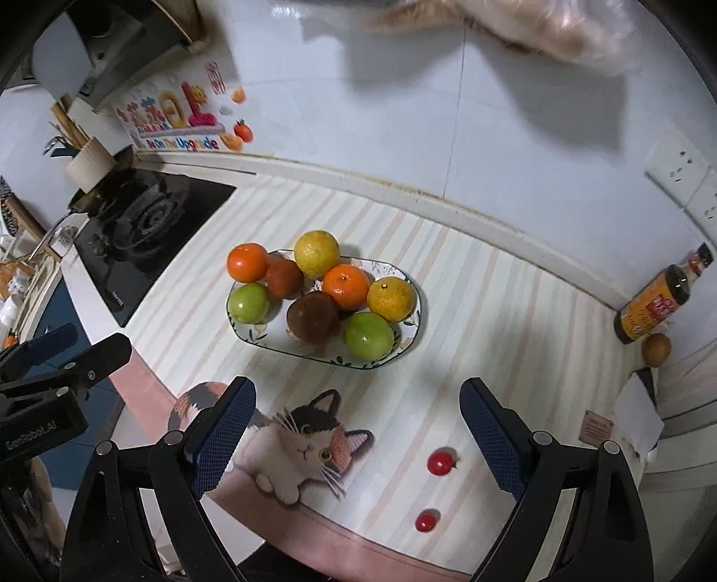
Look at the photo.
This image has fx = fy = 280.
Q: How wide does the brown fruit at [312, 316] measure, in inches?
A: 2.4 inches
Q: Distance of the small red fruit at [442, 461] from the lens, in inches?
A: 10.5 inches
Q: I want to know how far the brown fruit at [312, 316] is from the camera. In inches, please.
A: 12.6 inches
